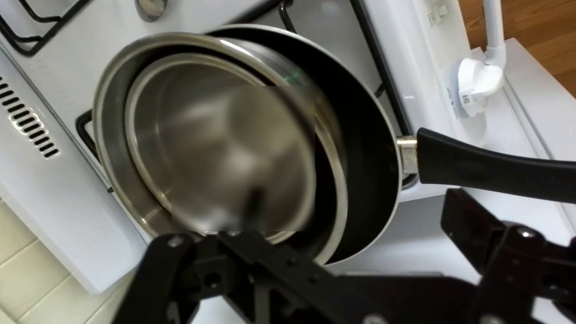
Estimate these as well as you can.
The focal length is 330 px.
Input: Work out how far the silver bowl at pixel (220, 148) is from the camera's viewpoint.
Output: I'd say 329 millimetres.
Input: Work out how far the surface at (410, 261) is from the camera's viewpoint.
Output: I'd say 408 millimetres.
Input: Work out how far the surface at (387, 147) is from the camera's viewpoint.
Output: I'd say 272 millimetres.
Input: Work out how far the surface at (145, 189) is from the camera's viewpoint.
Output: I'd say 313 millimetres.
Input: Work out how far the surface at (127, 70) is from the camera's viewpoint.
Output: I'd say 244 millimetres.
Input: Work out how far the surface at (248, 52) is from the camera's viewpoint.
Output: I'd say 194 millimetres.
